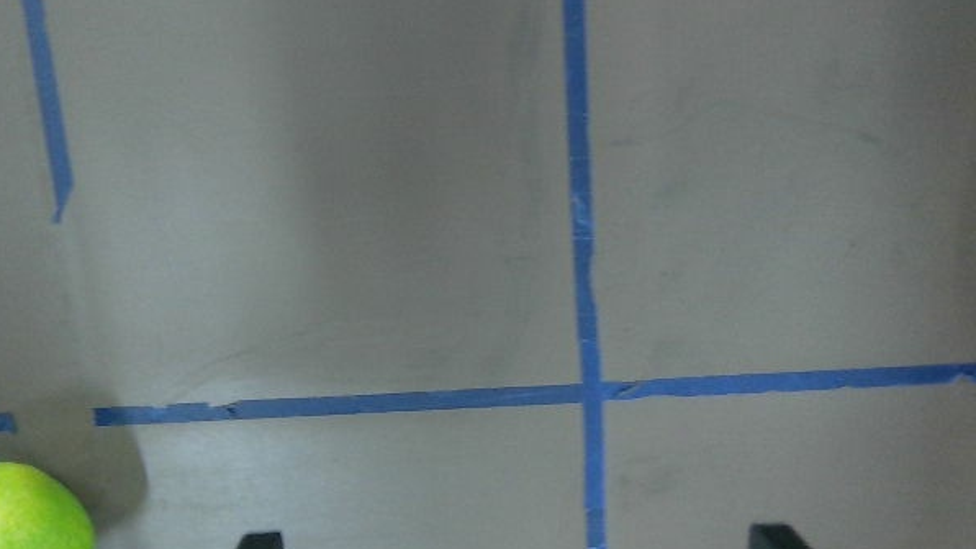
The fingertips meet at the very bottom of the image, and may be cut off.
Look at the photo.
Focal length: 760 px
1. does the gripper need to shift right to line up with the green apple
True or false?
False.
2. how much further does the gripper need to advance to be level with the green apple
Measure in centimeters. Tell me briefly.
Approximately 16.7 centimetres.
